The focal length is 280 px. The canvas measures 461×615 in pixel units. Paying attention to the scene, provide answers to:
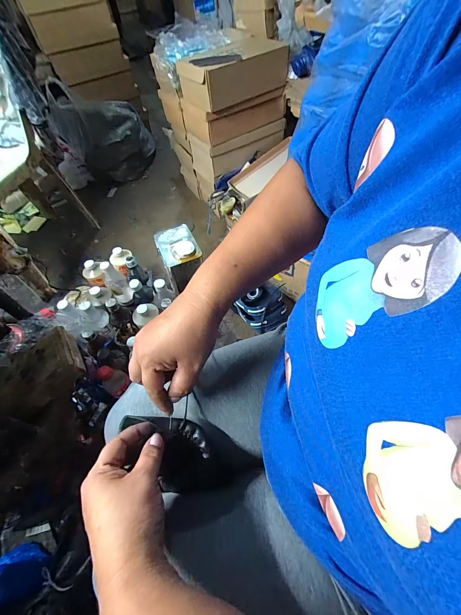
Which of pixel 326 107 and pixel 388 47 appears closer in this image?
pixel 388 47

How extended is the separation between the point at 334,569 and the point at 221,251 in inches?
11.48

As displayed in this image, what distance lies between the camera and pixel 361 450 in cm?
15.4

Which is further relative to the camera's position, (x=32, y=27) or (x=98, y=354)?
(x=32, y=27)

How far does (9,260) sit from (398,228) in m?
0.52

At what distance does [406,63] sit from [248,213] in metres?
0.17

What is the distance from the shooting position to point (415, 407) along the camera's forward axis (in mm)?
137

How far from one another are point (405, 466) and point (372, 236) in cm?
12.1

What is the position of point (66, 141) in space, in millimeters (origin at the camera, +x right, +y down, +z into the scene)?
(-788, -798, 1336)

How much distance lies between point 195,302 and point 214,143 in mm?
851

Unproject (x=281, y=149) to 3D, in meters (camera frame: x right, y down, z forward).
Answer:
(0.194, -0.600, 1.060)

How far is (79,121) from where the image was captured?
4.209 ft

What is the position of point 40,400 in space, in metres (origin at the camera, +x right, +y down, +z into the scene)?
(-0.328, 0.162, 0.481)

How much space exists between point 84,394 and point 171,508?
51.3 centimetres

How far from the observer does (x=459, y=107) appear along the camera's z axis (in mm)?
136

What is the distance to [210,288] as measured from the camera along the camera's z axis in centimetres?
27.2

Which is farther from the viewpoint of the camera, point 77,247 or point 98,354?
point 77,247

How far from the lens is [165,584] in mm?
183

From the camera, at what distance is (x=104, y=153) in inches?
53.55

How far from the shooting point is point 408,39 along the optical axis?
167 mm

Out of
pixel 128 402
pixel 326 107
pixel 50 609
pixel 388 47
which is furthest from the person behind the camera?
pixel 326 107

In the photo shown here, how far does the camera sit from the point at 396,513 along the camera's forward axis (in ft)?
0.43

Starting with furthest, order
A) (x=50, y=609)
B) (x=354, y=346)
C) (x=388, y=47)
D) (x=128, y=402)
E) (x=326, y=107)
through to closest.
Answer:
(x=326, y=107) → (x=50, y=609) → (x=128, y=402) → (x=388, y=47) → (x=354, y=346)
